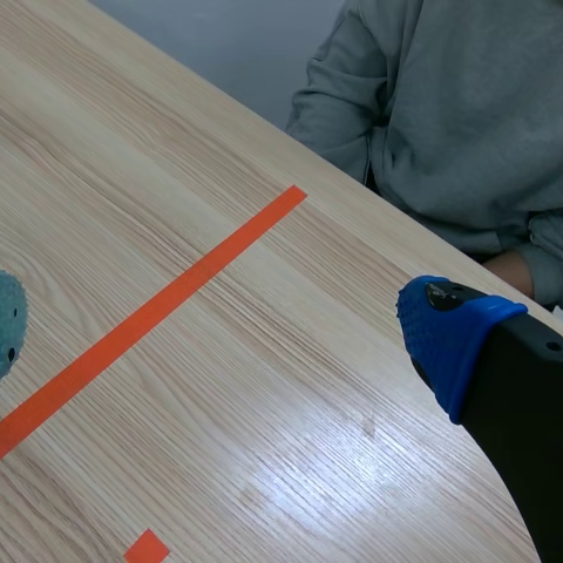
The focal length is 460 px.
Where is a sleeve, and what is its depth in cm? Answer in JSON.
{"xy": [337, 108], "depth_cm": 69.6}
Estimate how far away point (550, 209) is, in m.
0.60
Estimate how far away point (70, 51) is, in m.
0.53
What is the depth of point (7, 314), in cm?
10.3
